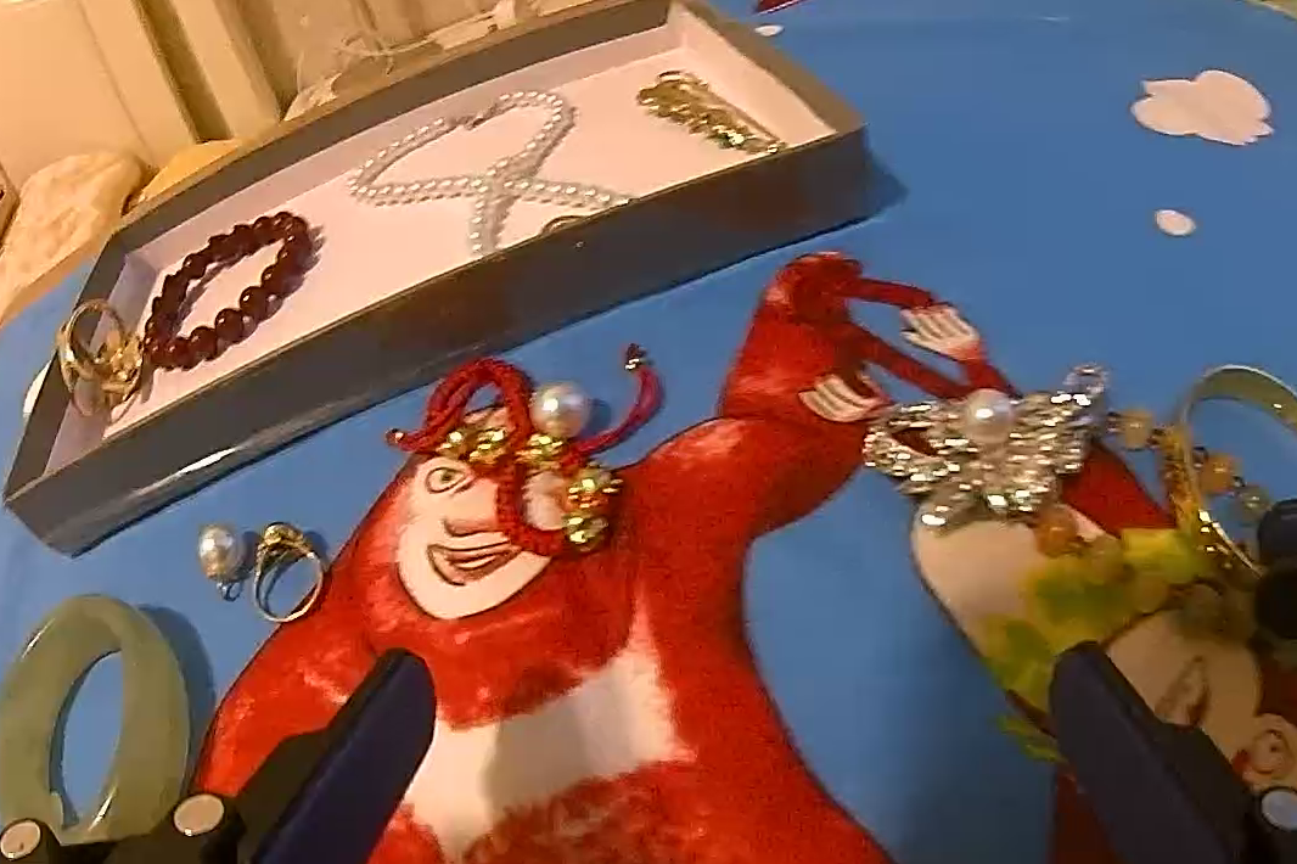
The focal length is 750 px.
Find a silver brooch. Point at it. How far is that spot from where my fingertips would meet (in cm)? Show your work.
Where the fingertips would meet: pixel (741, 641), depth ≈ 13.1 cm
Silver brooch: pixel (999, 454), depth ≈ 15.0 cm
Ahead = object depth - fingertip depth = 15.0 - 13.1 = 1.9 cm
Right of the fingertips ≈ 5.4 cm
Down from the fingertips ≈ -3.3 cm
Total distance = √(ahead² + right² + down²) = √(1.9² + 5.4² + (-3.3)²) = 6.6 cm
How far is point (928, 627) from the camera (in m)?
0.138
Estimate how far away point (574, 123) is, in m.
0.277
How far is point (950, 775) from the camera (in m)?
0.120
